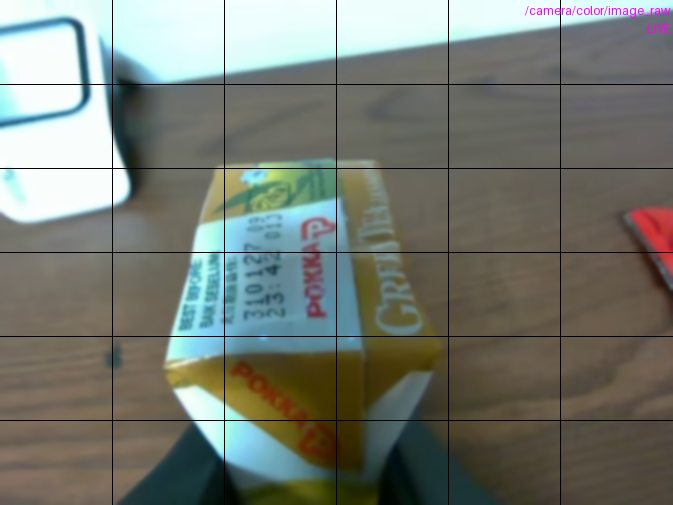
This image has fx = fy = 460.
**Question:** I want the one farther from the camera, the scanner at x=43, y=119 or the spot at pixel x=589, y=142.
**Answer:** the spot at pixel x=589, y=142

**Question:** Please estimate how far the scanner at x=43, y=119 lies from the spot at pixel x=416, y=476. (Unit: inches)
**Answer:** 12.0 inches

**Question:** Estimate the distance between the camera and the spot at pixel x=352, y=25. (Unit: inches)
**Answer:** 16.2 inches

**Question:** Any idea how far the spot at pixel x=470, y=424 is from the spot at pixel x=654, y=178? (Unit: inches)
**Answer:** 9.1 inches

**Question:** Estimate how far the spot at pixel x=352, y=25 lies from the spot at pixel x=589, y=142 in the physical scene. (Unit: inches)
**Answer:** 8.7 inches

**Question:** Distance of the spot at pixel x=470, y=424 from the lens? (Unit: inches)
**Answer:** 8.8 inches

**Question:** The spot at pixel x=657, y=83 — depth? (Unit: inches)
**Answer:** 15.8 inches

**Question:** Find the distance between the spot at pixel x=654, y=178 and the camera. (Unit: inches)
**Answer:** 13.0 inches

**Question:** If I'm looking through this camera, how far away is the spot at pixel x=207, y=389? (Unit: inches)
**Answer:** 2.4 inches

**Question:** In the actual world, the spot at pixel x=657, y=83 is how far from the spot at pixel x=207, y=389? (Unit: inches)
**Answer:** 18.6 inches

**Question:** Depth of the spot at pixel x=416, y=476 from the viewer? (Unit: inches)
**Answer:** 2.3 inches

